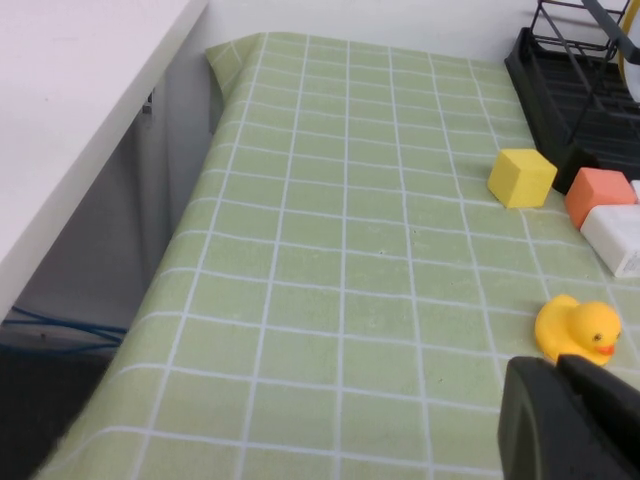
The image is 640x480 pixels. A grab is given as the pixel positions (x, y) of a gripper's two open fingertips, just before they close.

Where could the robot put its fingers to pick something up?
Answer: [[514, 298], [632, 386]]

